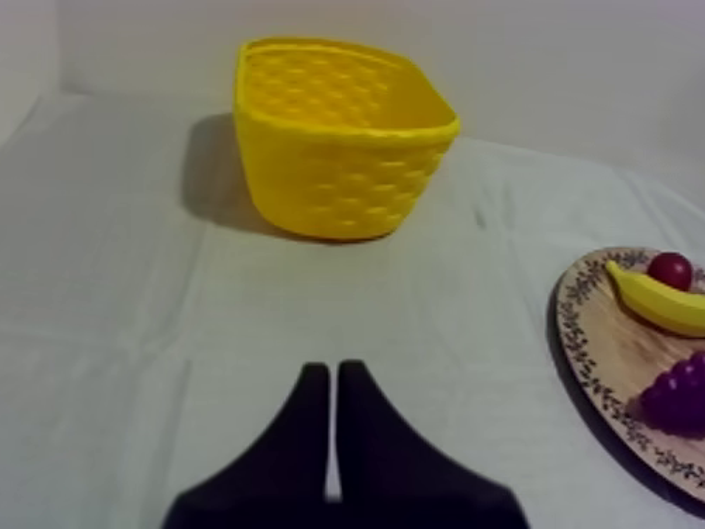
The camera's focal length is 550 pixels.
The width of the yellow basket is 16.6cm.
